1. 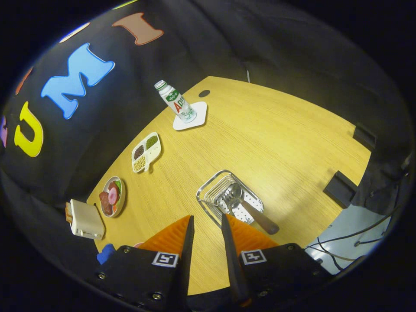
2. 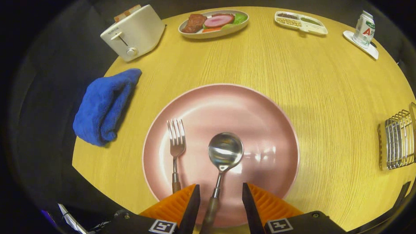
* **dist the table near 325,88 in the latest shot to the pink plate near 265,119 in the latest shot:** 13.6 cm.
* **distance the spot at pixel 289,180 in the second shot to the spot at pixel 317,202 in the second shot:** 6.6 cm.
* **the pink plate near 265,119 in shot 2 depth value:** 17.2 cm.
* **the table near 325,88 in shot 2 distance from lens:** 17.9 cm.
